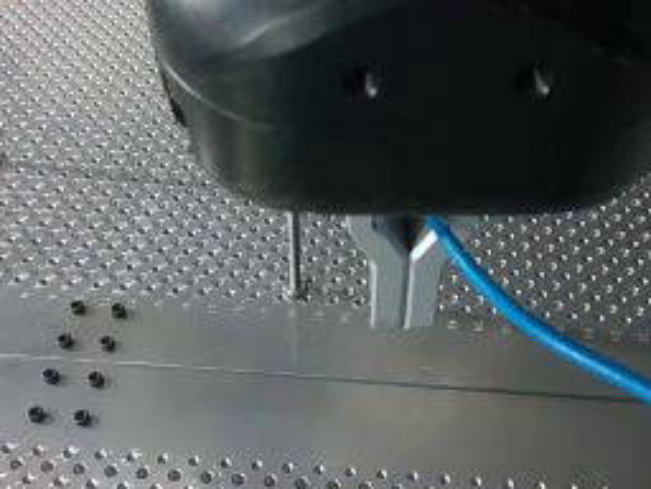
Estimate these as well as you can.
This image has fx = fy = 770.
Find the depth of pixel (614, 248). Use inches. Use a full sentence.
The estimated depth of pixel (614, 248) from the camera is 24.5 in.
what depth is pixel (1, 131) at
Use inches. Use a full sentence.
Pixel (1, 131) is at a depth of 28.3 in.
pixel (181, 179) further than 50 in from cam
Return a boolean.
False
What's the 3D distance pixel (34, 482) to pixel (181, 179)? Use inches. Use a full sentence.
The real-world distance between pixel (34, 482) and pixel (181, 179) is approximately 11.3 in.
